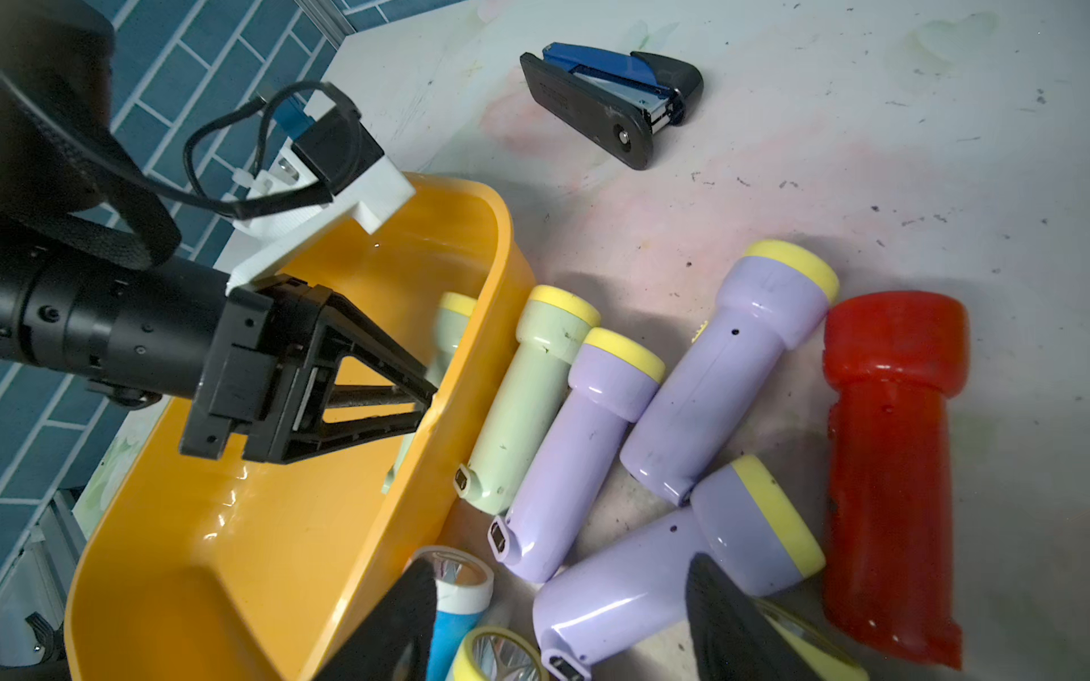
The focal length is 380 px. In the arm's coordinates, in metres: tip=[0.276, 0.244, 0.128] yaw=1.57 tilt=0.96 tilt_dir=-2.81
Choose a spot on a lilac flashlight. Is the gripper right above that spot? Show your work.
Lilac flashlight: pixel (649, 577)
Spot straight below the gripper: (634, 559)
Gap right in the picture ≈ 0.006 m
Gap up in the picture ≈ -0.007 m
Picture right, in the arm's axes = (cos(yaw), sin(yaw)) = (cos(1.57), sin(1.57)) = (0.001, 1.000)
Picture up, in the arm's axes = (-sin(yaw), cos(yaw)) = (-1.000, 0.001)
Move = gap right × picture right + gap up × picture up = 0.006 × (0.001, 1.000) + (-0.007) × (-1.000, 0.001) = (0.007, 0.006) m
Goal = tip + move = (0.276, 0.244) + (0.007, 0.006) = (0.283, 0.250) m
Distance to move = √(0.007² + 0.006²) = 0.009 m
Lined up (within 0.02 m)? 0.009 < 0.02, so yes
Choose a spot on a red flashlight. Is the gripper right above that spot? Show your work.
Red flashlight: pixel (890, 471)
Spot straight below the gripper: (634, 559)
Gap right in the picture ≈ 0.098 m
Gap up in the picture ≈ 0.029 m
Picture right, in the arm's axes = (cos(yaw), sin(yaw)) = (cos(1.57), sin(1.57)) = (0.001, 1.000)
Picture up, in the arm's axes = (-sin(yaw), cos(yaw)) = (-1.000, 0.001)
Move = gap right × picture right + gap up × picture up = 0.098 × (0.001, 1.000) + 0.029 × (-1.000, 0.001) = (-0.029, 0.098) m
Goal = tip + move = (0.276, 0.244) + (-0.029, 0.098) = (0.247, 0.342) m
Distance to move = √((-0.029)² + 0.098²) = 0.102 m
Lined up (within 0.02 m)? 0.102 ≥ 0.02, so no
